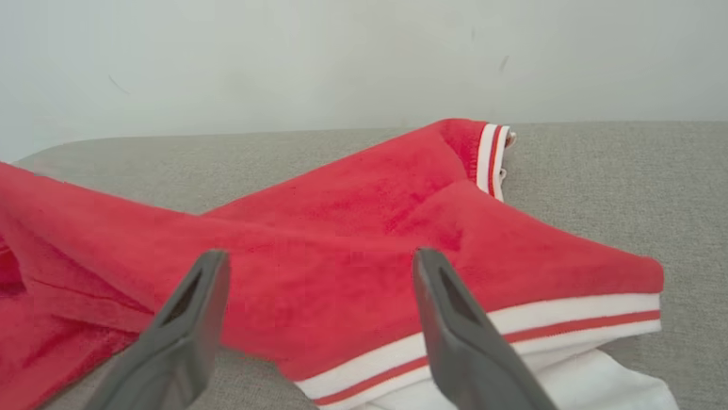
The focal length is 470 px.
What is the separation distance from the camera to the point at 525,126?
391 mm

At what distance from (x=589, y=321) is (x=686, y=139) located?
0.236 m

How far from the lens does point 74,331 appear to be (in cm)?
25.3

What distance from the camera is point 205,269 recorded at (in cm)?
9.3

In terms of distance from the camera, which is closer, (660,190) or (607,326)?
(607,326)

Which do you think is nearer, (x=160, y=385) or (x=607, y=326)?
(x=160, y=385)

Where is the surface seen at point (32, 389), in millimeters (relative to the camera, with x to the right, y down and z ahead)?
(-177, 99, 231)

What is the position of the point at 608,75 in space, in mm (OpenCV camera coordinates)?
(254, -134, 494)

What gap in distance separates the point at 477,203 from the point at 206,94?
1.752 ft

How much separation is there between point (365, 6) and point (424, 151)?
29.7 centimetres

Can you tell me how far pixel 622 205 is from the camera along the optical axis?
277mm

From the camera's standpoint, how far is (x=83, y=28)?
65.1 cm

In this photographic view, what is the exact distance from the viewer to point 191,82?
647 millimetres

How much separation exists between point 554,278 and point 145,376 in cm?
15.1

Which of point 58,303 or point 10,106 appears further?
point 10,106

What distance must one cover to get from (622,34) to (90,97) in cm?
74.7

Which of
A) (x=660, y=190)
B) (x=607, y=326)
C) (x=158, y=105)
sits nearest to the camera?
(x=607, y=326)

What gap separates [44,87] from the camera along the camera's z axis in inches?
29.28

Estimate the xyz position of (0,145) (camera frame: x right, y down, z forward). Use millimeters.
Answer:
(-733, -120, 873)

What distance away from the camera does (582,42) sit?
484mm

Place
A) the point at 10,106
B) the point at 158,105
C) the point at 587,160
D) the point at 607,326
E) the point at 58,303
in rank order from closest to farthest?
the point at 607,326 → the point at 58,303 → the point at 587,160 → the point at 158,105 → the point at 10,106

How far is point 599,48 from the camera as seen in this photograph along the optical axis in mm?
482

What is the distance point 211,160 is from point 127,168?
0.095 meters
